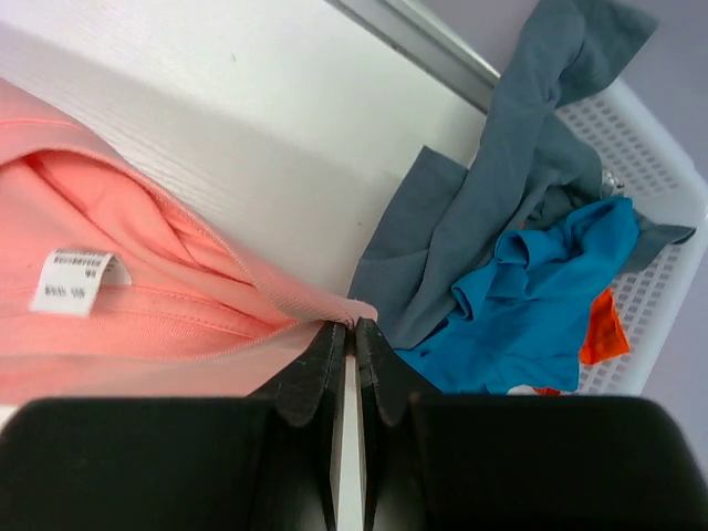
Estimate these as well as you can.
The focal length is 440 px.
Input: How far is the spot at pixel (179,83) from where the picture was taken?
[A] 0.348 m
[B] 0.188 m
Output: [A] 0.348 m
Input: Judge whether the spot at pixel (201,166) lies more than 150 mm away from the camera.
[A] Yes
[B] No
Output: [A] Yes
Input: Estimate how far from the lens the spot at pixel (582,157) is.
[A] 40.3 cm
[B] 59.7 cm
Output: [A] 40.3 cm
